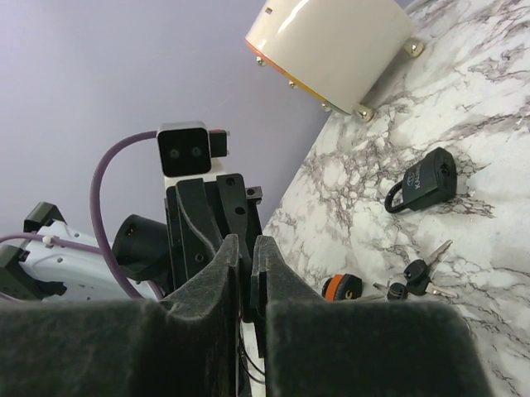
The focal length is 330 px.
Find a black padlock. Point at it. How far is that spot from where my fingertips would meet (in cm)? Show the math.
Where the fingertips would meet: at (251, 240), depth ≈ 14.9 cm
Black padlock: at (427, 185), depth ≈ 32.1 cm
Ahead = object depth - fingertip depth = 32.1 - 14.9 = 17.2 cm
Right of the fingertips ≈ 16.7 cm
Down from the fingertips ≈ -3.2 cm
Straight-line distance = √(ahead² + right² + down²) = √(17.2² + 16.7² + (-3.2)²) = 24.2 cm
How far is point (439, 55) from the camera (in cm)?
47.0
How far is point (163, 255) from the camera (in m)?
0.30
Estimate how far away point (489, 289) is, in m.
0.24
